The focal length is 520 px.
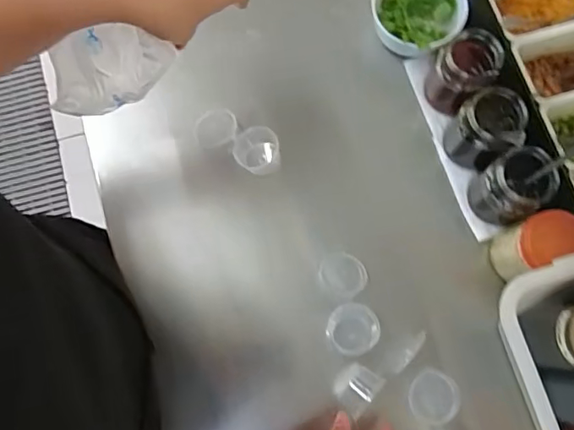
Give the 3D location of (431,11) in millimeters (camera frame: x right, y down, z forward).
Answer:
(170, -240, 608)

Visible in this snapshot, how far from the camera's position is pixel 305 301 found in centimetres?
78.7

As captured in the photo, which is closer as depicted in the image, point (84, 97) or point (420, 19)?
point (84, 97)

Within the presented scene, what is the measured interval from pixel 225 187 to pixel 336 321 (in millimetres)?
344

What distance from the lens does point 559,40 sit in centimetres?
55.8

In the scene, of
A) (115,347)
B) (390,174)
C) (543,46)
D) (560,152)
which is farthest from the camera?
(390,174)

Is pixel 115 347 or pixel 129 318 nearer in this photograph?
pixel 115 347

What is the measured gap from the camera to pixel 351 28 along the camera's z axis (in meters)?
0.663

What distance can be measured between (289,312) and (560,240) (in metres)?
0.418

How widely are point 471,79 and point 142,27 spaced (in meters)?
0.339

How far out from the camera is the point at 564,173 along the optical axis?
49.8 cm

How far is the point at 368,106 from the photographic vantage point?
2.300 feet

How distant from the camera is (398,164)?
731 millimetres

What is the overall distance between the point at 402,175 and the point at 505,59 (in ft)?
0.774

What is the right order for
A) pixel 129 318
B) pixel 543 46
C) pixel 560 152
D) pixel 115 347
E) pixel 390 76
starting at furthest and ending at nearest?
pixel 390 76 > pixel 543 46 > pixel 560 152 > pixel 129 318 > pixel 115 347

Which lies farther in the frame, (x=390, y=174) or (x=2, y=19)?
(x=390, y=174)

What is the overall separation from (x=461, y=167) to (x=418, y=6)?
19.6 cm

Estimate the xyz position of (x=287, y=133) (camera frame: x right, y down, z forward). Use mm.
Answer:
(1, -117, 745)

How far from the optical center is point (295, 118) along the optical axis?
0.730 meters

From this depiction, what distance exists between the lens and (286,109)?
2.375 feet

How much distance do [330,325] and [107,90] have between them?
0.308 m

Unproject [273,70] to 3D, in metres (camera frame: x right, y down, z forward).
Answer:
(-0.018, -0.195, 0.696)

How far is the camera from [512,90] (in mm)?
517
